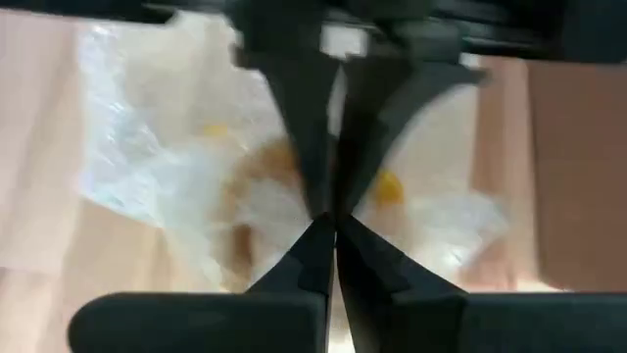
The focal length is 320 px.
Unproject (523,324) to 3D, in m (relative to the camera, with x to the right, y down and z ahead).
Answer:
(0.024, 0.017, 0.036)

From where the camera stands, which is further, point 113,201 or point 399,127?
point 113,201

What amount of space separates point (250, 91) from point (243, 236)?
0.353 feet

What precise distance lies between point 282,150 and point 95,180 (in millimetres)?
132

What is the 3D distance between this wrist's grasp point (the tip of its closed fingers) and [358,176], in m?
0.026

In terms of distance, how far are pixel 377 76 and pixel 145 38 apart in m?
0.210

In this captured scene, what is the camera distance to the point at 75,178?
8.57 inches

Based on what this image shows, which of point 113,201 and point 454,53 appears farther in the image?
point 113,201

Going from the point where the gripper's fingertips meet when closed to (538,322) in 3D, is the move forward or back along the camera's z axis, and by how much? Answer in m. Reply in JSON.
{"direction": "back", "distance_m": 0.073}

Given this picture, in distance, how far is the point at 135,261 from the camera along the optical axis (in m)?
0.215

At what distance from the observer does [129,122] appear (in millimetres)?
228

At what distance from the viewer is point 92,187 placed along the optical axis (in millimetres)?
218

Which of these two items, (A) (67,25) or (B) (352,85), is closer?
(B) (352,85)

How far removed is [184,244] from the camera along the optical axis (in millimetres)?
219

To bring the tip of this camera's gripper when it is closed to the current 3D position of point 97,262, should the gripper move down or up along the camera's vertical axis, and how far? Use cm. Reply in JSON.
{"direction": "down", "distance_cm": 3.8}

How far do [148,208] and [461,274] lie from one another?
0.774ft

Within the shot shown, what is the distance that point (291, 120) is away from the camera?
0.363ft

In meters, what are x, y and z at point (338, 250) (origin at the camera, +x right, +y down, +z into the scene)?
(0.007, 0.021, 0.092)

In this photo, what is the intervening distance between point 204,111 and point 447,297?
22.7cm

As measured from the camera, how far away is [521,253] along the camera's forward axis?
0.253 m

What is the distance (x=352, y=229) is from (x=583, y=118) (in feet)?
0.820

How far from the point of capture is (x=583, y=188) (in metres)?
0.235

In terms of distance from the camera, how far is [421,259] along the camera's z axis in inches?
9.48

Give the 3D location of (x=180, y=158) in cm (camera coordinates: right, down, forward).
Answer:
(-9.4, -1.4, 22.5)

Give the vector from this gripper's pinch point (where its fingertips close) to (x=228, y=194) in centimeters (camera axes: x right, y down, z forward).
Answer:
(-6.9, -0.7, 11.3)
